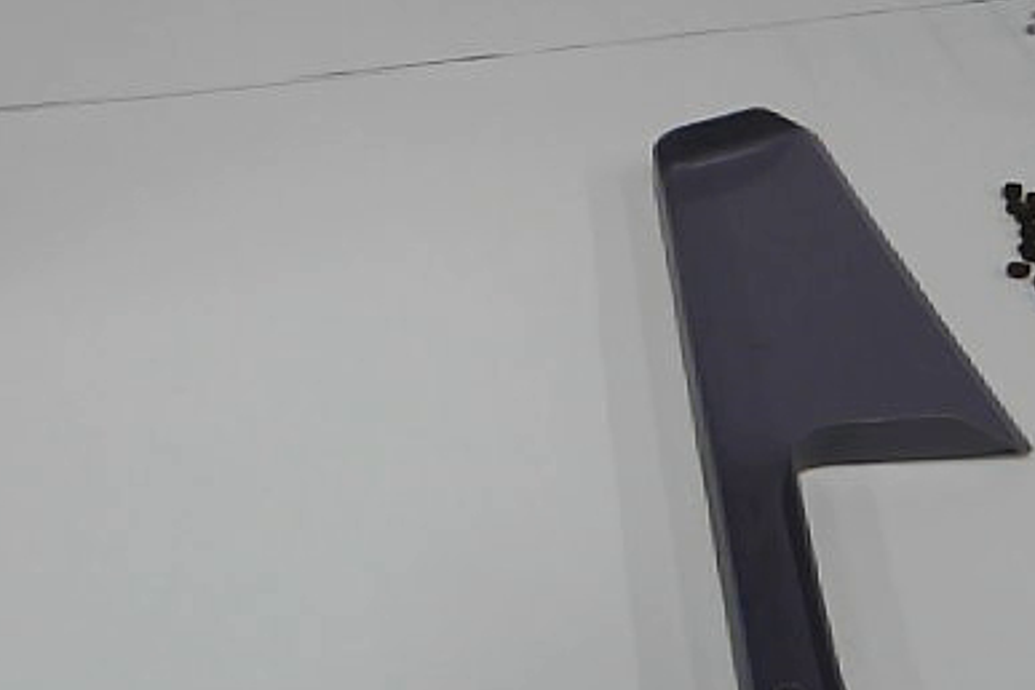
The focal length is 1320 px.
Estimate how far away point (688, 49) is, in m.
0.677
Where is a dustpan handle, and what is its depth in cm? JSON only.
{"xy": [782, 637], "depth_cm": 43.4}
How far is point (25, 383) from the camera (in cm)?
54.8
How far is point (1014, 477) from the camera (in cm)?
47.2
